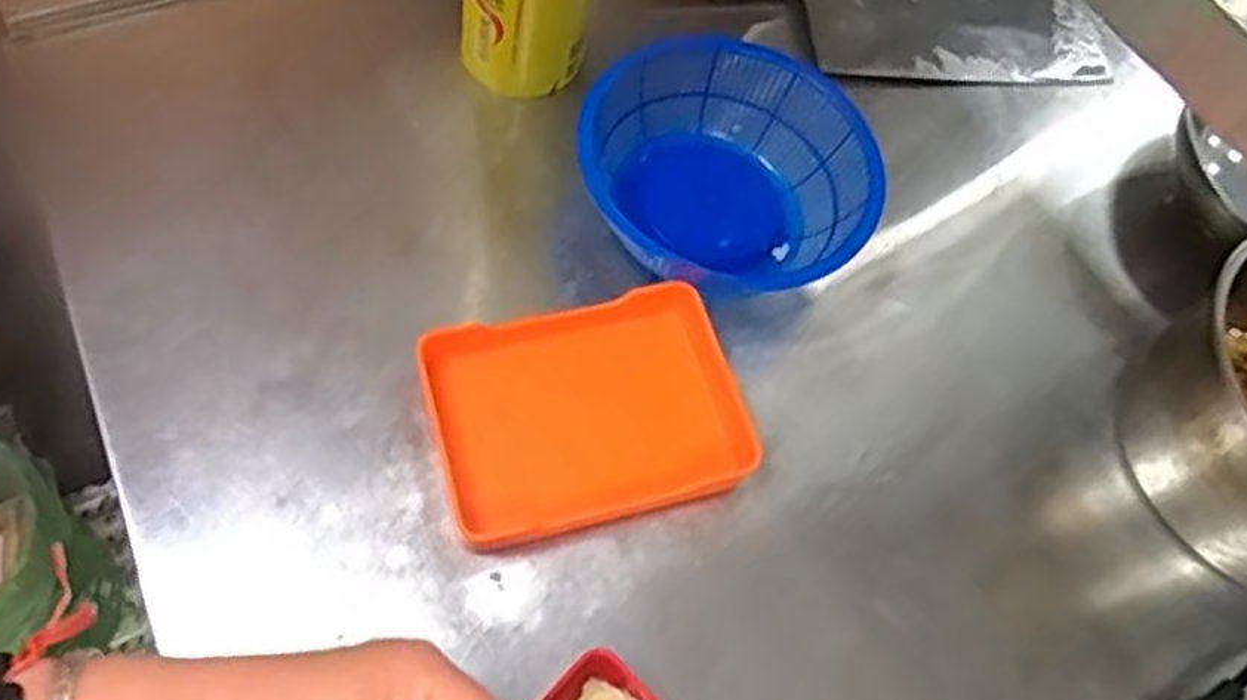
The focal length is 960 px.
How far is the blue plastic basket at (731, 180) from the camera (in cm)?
60.5
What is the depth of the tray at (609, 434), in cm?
53.1
